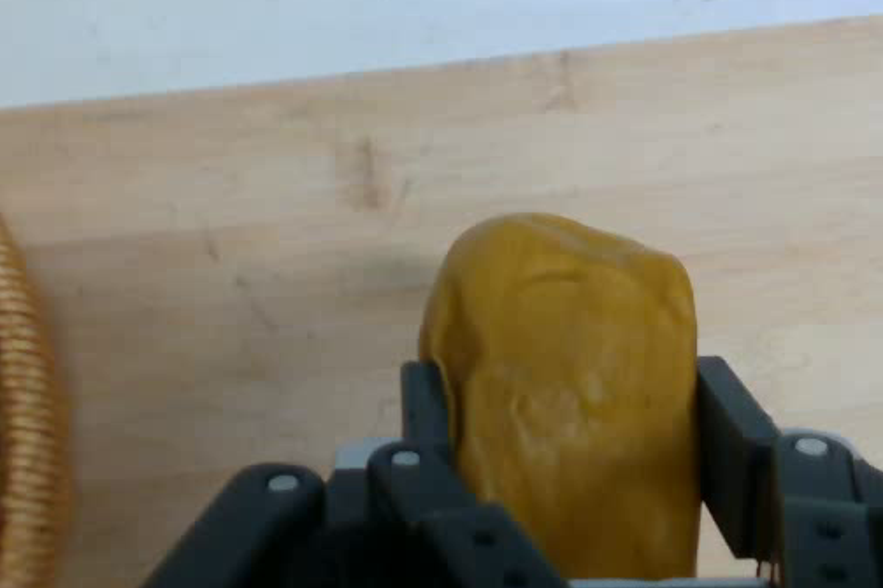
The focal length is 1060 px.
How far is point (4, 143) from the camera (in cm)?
32.5
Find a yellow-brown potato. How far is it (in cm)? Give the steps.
Location: (578, 383)
Endpoints: (447, 398), (696, 393)
Size in pixels = sqrt((696 - 447)^2 + (398 - 393)^2) = 249 px
Physical size: about 4.2 cm
Depth = focal length * physical size / size in pixels = 1060 * 4.2 / 249 = 17.9 cm
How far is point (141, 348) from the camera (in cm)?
31.2
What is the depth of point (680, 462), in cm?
17.4
